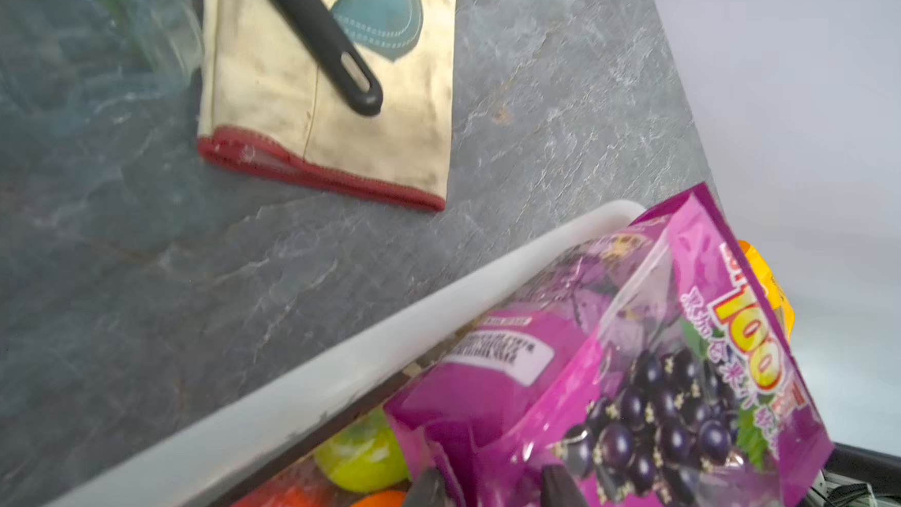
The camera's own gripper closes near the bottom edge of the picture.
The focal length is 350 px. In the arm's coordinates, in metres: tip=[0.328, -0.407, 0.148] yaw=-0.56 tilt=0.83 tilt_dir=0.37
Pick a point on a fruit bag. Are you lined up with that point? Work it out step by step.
Fruit bag: at (683, 423)
Where the gripper would land if lowered straight down: (369, 413)
Gap right in the picture ≈ 0.065 m
Gap up in the picture ≈ 0.010 m, ignoring height (the point only appears below the landing spot because of the viewpoint)
Picture right, in the arm's axes = (cos(yaw), sin(yaw)) = (cos(-0.56), sin(-0.56)) = (0.847, -0.531)
Picture up, in the arm's axes = (-sin(yaw), cos(yaw)) = (0.531, 0.847)
Move = gap right × picture right + gap up × picture up = 0.065 × (0.847, -0.531) + 0.010 × (0.531, 0.847) = (0.060, -0.026) m
New position = tip + move = (0.328, -0.407) + (0.060, -0.026) = (0.388, -0.433) m
Distance to move = √(0.060² + (-0.026)²) = 0.065 m
Lined up (within 0.02 m)? 0.065 ≥ 0.02, so no
